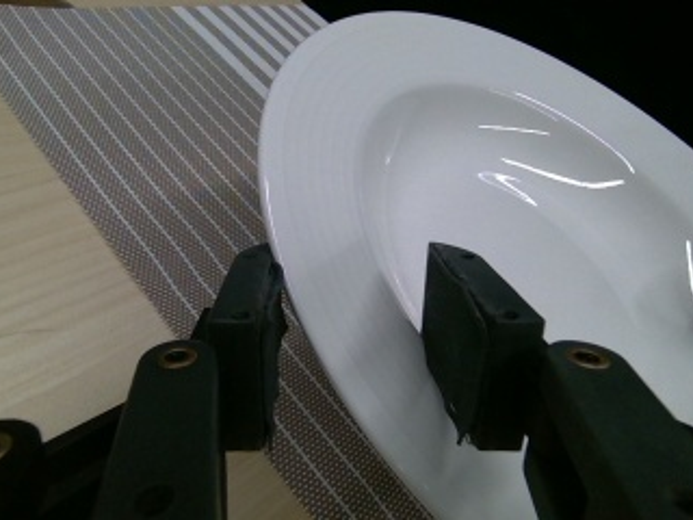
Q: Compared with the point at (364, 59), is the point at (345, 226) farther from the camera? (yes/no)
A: no
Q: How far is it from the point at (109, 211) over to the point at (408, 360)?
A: 17.9 cm
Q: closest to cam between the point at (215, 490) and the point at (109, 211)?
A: the point at (215, 490)
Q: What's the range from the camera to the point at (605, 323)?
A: 18.3 cm
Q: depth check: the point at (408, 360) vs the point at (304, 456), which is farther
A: the point at (304, 456)
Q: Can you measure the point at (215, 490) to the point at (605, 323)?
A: 17.5 cm
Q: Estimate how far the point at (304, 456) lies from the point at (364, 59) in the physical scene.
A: 14.9 cm
